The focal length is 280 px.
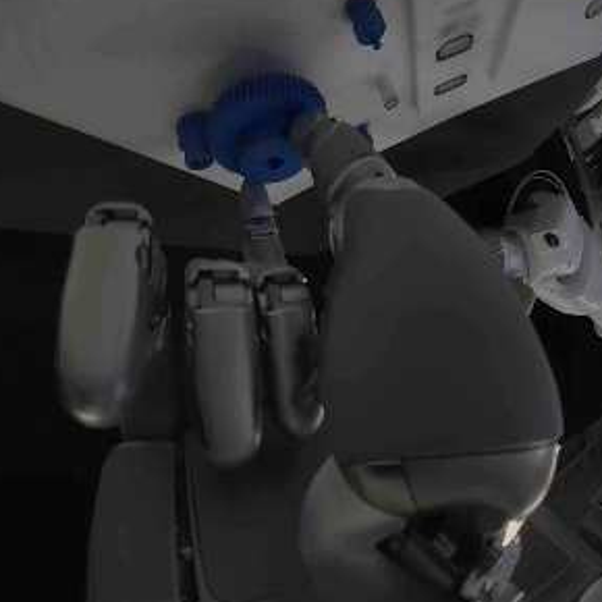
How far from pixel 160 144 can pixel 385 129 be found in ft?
0.57

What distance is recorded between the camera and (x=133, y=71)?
0.299 ft

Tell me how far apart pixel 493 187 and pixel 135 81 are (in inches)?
53.70

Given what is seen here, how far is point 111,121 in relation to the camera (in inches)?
4.37

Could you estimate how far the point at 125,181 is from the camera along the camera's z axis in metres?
0.17

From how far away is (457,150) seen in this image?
1.004 feet

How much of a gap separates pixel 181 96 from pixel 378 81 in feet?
0.38

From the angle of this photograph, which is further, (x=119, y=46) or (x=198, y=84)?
(x=198, y=84)

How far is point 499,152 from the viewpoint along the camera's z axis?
364mm

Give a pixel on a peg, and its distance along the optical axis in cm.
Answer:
(366, 17), 8.7 cm

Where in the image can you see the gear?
[260, 129]

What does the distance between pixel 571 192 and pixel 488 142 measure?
1181 millimetres

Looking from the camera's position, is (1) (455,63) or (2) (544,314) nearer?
(1) (455,63)

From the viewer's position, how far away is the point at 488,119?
235mm

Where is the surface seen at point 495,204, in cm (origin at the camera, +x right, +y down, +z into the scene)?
(87.0, -31.7, 102.8)

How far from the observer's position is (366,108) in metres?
0.17

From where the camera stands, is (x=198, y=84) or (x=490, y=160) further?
(x=490, y=160)

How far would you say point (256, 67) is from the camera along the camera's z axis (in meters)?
0.11

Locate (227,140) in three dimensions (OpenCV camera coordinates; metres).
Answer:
(-0.037, -0.061, 0.124)
